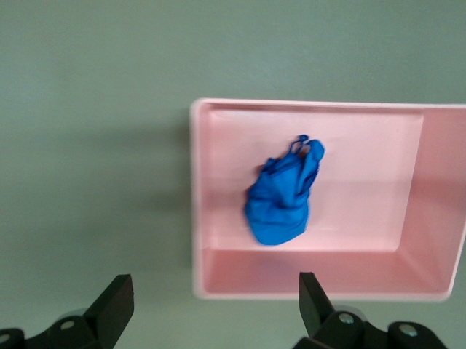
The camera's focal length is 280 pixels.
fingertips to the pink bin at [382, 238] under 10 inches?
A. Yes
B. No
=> B
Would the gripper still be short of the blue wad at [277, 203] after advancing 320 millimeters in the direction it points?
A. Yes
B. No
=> B
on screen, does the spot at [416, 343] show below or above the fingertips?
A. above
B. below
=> B
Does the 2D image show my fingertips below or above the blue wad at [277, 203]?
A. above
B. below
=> B
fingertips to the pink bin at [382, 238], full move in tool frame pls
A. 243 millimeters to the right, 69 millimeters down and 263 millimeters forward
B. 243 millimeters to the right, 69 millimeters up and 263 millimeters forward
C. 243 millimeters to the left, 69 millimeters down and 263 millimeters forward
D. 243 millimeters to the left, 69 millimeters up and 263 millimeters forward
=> A
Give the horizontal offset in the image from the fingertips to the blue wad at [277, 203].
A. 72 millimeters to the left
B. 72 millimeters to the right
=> B
